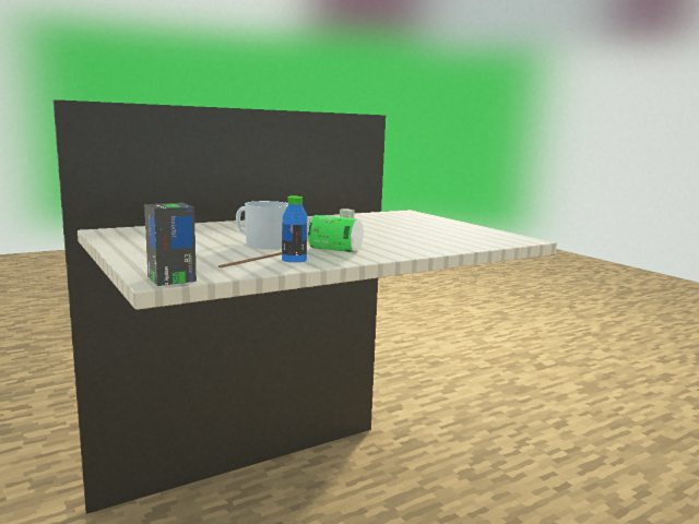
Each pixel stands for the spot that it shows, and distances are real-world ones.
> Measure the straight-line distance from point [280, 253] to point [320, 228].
10.6 centimeters
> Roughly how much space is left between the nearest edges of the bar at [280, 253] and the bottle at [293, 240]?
2.6 centimeters
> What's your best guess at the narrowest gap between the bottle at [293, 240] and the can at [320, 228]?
6.9 centimeters
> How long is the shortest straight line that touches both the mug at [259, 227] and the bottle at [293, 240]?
8.2 centimeters
